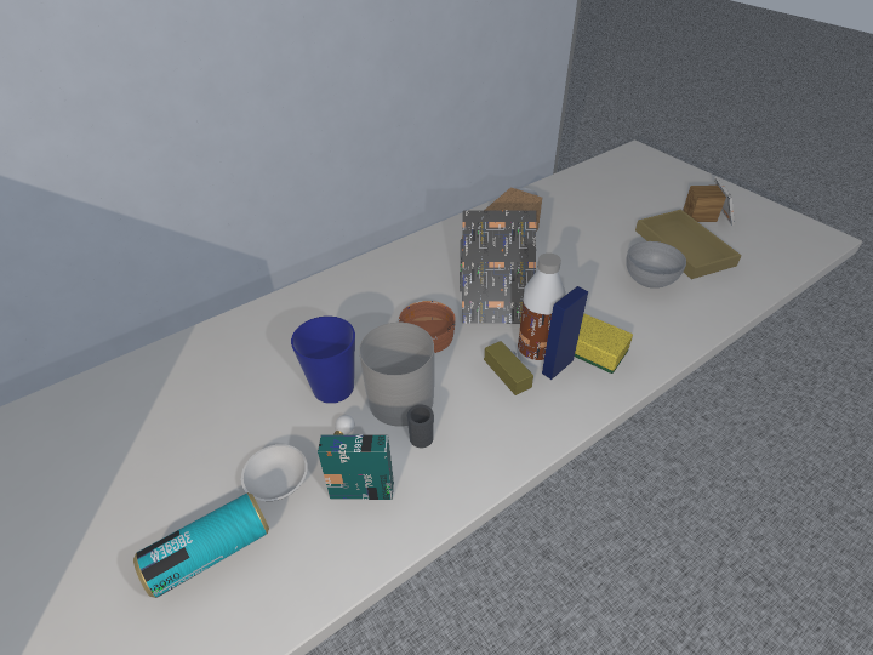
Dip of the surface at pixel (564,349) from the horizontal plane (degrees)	90
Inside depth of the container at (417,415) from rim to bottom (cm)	4.7
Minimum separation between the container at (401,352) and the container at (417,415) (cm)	0.7
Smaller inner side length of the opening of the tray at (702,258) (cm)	9.2
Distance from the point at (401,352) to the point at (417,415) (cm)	10.6
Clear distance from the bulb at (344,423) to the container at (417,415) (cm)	7.4
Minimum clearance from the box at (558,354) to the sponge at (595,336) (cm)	0.6
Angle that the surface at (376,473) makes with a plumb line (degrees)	0
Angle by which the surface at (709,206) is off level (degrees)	90
